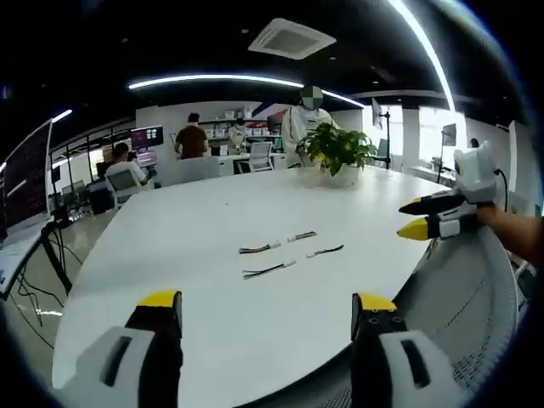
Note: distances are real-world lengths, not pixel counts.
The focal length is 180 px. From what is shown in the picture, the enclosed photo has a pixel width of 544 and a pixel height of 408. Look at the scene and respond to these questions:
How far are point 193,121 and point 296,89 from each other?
4.164 meters

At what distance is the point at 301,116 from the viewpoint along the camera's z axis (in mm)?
1609

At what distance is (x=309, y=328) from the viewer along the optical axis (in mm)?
197

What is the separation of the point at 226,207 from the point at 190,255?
0.295 metres

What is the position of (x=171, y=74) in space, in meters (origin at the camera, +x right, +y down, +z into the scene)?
(-2.167, -3.018, 2.620)

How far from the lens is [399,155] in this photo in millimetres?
4140

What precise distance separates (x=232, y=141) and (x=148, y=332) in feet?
14.777

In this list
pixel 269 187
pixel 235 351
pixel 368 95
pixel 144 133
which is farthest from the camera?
pixel 368 95

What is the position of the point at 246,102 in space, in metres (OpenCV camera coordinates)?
(-0.841, -3.848, 5.454)

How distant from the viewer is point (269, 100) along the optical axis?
219.58 inches

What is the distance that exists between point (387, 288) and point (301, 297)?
0.155m

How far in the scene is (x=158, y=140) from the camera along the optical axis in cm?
259.7

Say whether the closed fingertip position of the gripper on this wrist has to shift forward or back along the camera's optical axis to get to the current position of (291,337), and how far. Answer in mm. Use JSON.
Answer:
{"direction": "forward", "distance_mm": 61}

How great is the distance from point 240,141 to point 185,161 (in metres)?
3.345

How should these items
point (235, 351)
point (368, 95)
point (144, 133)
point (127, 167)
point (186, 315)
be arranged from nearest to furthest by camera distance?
1. point (235, 351)
2. point (186, 315)
3. point (127, 167)
4. point (144, 133)
5. point (368, 95)

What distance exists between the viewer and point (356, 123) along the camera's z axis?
527.1 cm

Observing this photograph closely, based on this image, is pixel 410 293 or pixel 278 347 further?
pixel 410 293

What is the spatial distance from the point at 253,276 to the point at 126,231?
482mm

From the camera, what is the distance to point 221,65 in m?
2.912

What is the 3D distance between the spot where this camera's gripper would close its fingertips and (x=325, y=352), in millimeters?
141

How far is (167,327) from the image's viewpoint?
0.210 feet

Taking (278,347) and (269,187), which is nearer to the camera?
(278,347)

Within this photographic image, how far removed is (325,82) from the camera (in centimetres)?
397.0

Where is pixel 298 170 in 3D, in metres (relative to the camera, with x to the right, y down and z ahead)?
(0.227, -0.326, 1.382)

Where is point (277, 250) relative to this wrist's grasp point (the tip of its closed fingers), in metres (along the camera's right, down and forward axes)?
(0.019, 0.032, 0.254)

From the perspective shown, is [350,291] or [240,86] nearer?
[350,291]

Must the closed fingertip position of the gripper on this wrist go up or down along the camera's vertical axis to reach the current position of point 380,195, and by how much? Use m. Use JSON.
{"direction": "up", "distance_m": 0.125}
